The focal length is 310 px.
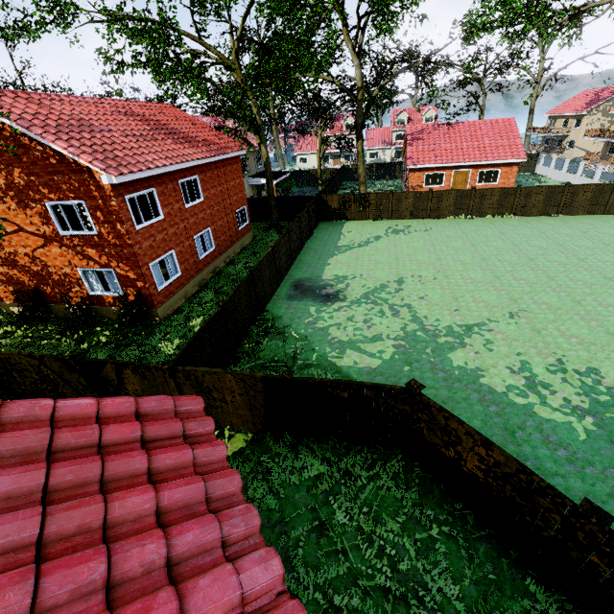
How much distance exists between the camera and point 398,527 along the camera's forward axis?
261 inches

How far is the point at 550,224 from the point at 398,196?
11506 millimetres

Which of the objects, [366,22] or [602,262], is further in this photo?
[366,22]

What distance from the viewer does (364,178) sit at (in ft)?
108

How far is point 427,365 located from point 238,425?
6.85 meters

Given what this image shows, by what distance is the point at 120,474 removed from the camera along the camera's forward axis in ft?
11.6

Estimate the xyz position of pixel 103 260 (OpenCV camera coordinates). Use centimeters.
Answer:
(-924, -211, 1391)

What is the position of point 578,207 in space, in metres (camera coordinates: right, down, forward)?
(21.56, -7.90, 24.42)

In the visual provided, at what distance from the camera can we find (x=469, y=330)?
12695 mm

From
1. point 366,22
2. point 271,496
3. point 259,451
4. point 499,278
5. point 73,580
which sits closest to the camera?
point 73,580

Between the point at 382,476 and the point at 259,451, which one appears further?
the point at 259,451

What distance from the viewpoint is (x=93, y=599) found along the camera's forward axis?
2.49m

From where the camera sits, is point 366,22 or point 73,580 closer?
point 73,580

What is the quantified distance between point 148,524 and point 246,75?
41771 millimetres

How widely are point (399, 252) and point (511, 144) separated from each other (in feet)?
65.8

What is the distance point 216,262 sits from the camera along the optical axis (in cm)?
2014

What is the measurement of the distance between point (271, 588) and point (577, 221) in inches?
1212

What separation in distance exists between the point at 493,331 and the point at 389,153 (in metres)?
60.9

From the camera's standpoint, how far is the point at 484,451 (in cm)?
588

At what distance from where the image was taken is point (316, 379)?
297 inches

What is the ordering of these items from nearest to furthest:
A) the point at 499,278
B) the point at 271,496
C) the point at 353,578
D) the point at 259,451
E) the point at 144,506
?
the point at 144,506 → the point at 353,578 → the point at 271,496 → the point at 259,451 → the point at 499,278

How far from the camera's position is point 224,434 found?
362 inches

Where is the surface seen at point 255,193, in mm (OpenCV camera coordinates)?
(-5998, -13285, 35875)
